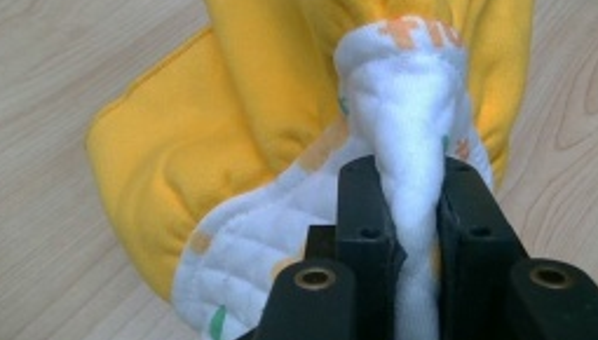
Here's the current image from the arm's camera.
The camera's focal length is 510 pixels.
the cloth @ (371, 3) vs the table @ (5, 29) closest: The cloth
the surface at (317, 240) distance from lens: 9.0 cm
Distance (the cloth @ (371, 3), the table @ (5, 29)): 25.1 cm
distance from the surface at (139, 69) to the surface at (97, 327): 12.7 cm
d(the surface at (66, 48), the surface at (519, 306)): 27.2 cm
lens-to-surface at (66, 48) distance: 27.7 cm
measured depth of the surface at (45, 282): 23.1 cm
